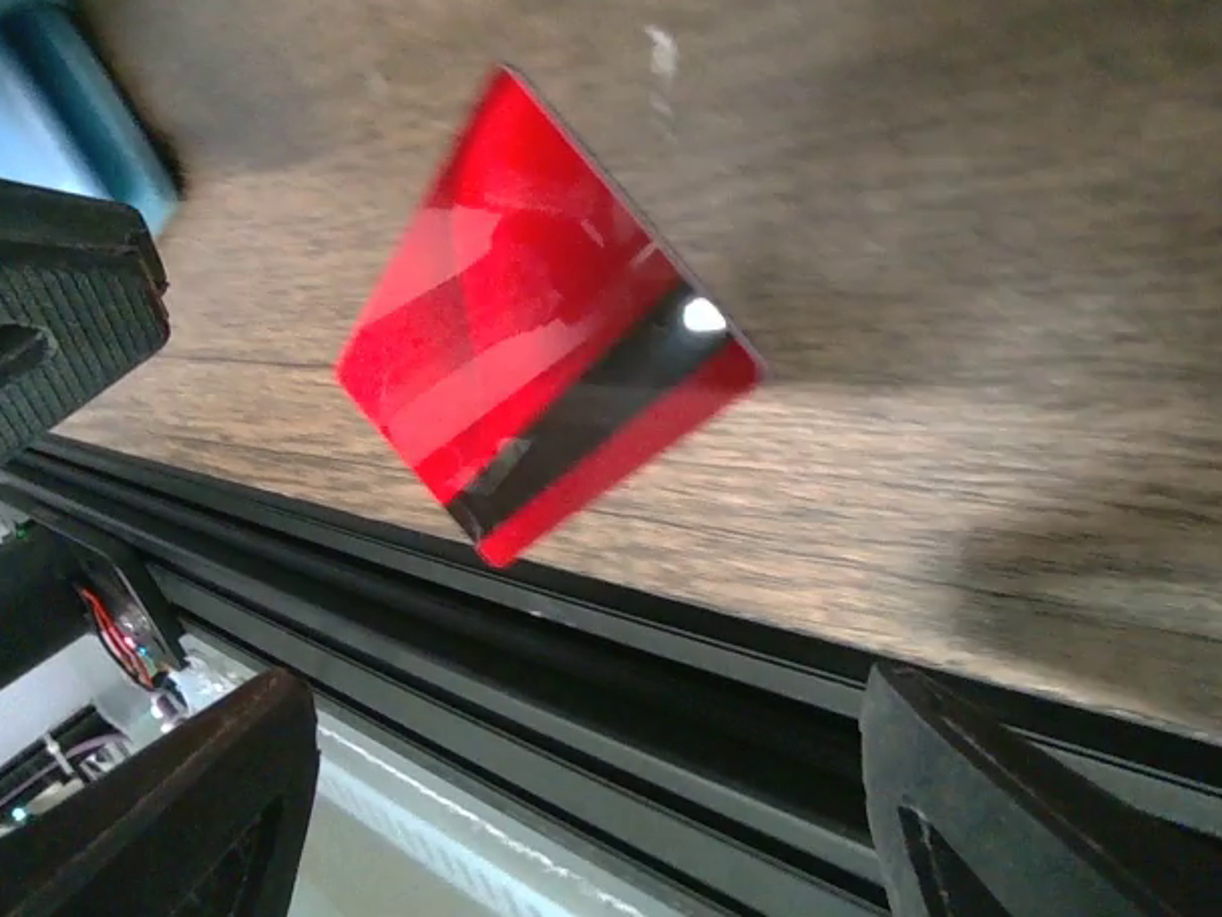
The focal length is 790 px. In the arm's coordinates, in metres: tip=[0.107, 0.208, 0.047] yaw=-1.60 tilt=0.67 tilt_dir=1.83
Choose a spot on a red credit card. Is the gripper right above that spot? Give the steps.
Red credit card: at (537, 348)
Going straight down, the gripper lands at: (740, 544)
Gap right in the image ≈ -0.038 m
Gap up in the image ≈ 0.023 m
Image right, in the arm's axes = (cos(yaw), sin(yaw)) = (cos(-1.60), sin(-1.60)) = (-0.029, -1.000)
Image up, in the arm's axes = (-sin(yaw), cos(yaw)) = (1.000, -0.029)
Move = gap right × image right + gap up × image up = -0.038 × (-0.029, -1.000) + 0.023 × (1.000, -0.029) = (0.024, 0.037) m
Target = tip + move = (0.107, 0.208) + (0.024, 0.037) = (0.131, 0.245) m
Length of the move = √(0.024² + 0.037²) = 0.044 m
Lined up (within 0.02 m)? 0.044 ≥ 0.02, so no
